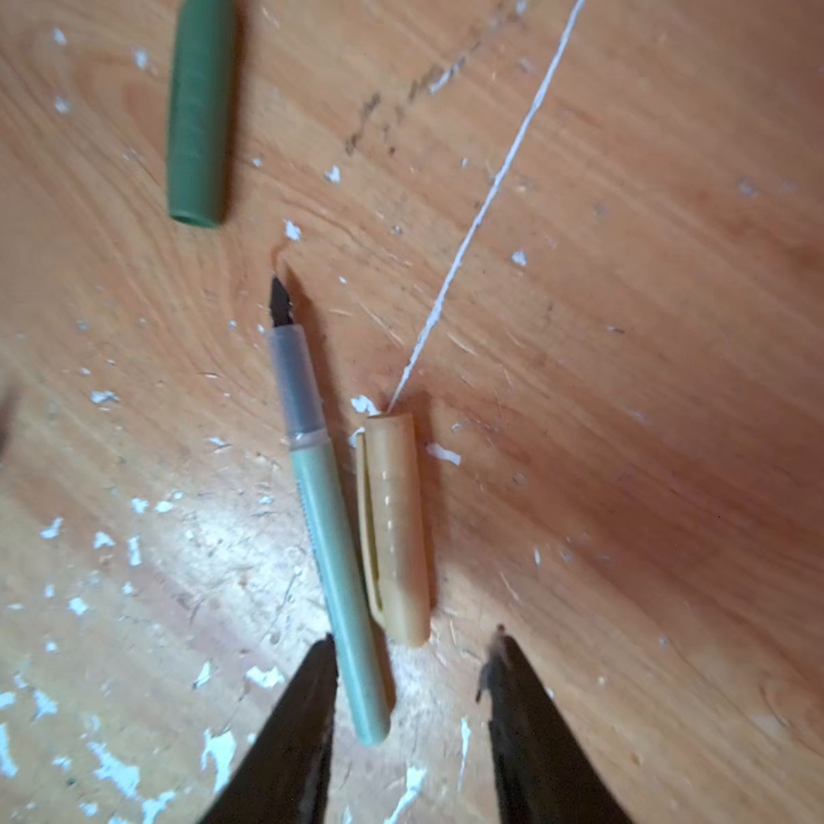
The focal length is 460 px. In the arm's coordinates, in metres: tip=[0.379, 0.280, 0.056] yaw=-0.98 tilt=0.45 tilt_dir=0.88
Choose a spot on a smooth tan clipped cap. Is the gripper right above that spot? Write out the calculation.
Smooth tan clipped cap: pixel (396, 528)
Going straight down, the gripper lands at: (432, 595)
Gap right in the picture ≈ -0.009 m
Gap up in the picture ≈ 0.018 m
Picture right, in the arm's axes = (cos(yaw), sin(yaw)) = (cos(-0.98), sin(-0.98)) = (0.557, -0.830)
Picture up, in the arm's axes = (-sin(yaw), cos(yaw)) = (0.830, 0.557)
Move = gap right × picture right + gap up × picture up = -0.009 × (0.557, -0.830) + 0.018 × (0.830, 0.557) = (0.010, 0.017) m
Goal = tip + move = (0.379, 0.280) + (0.010, 0.017) = (0.389, 0.297) m
Length of the move = √(0.010² + 0.017²) = 0.01972 m
Lined up (within 0.02 m)? 0.01972 < 0.02, so yes
